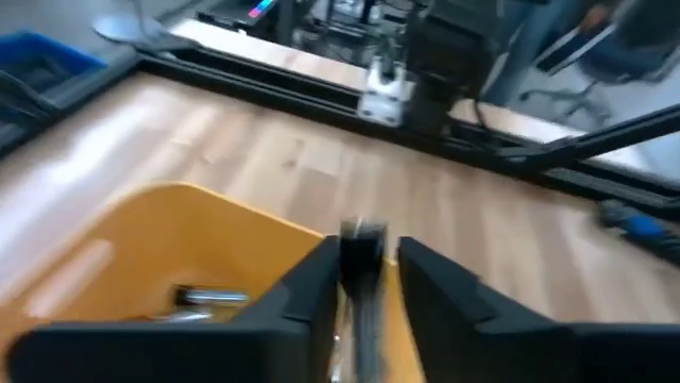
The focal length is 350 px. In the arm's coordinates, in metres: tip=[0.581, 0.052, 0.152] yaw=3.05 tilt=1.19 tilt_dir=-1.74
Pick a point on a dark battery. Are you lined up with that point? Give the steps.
Dark battery: pixel (363, 266)
Spot straight below the gripper: (374, 254)
Gap right in the picture: about -0.003 m
Gap up in the picture: about -0.006 m
Picture right, in the arm's axes = (cos(yaw), sin(yaw)) = (cos(3.05), sin(3.05)) = (-0.996, 0.091)
Picture up, in the arm's axes = (-sin(yaw), cos(yaw)) = (-0.091, -0.996)
Move = gap right * picture right + gap up * picture up = -0.003 * (-0.996, 0.091) + (-0.006) * (-0.091, -0.996) = (0.004, 0.006) m
Goal = tip + move = (0.581, 0.052) + (0.004, 0.006) = (0.585, 0.058) m
Length of the move = sqrt(0.004^2 + 0.006^2) = 0.007 m
Lined up (within 0.02 m)? 0.007 < 0.02, so yes
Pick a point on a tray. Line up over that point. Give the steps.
Tray: pixel (239, 253)
Spot straight below the gripper: (374, 254)
Gap right in the picture: about -0.060 m
Gap up in the picture: about 0.080 m
Picture right, in the arm's axes = (cos(yaw), sin(yaw)) = (cos(3.05), sin(3.05)) = (-0.996, 0.091)
Picture up, in the arm's axes = (-sin(yaw), cos(yaw)) = (-0.091, -0.996)
Move = gap right * picture right + gap up * picture up = -0.060 * (-0.996, 0.091) + 0.080 * (-0.091, -0.996) = (0.052, -0.085) m
Goal = tip + move = (0.581, 0.052) + (0.052, -0.085) = (0.633, -0.033) m
Length of the move = sqrt(0.052^2 + (-0.085)^2) = 0.100 m
Lined up before moving (within 0.02 m)? 0.100 >= 0.02, so no
